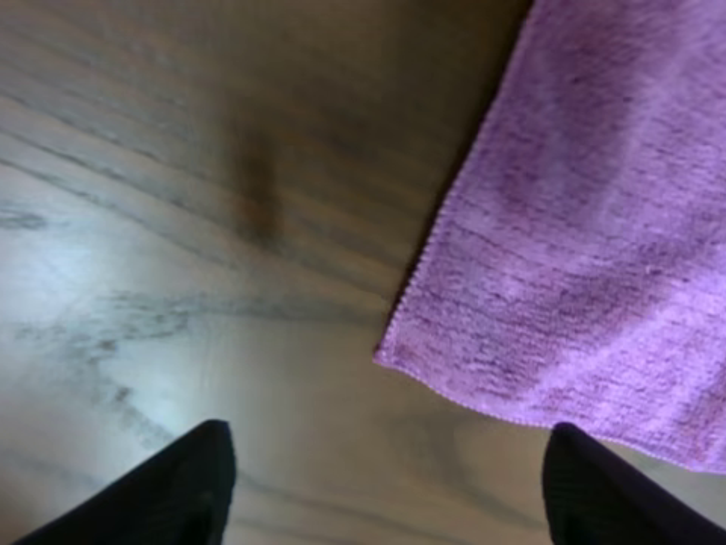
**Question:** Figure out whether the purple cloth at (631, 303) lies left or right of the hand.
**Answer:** right

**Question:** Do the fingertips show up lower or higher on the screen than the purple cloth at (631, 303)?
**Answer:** lower

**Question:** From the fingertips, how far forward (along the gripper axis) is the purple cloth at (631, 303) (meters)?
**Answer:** 0.077 m

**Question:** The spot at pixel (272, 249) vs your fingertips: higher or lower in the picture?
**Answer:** higher

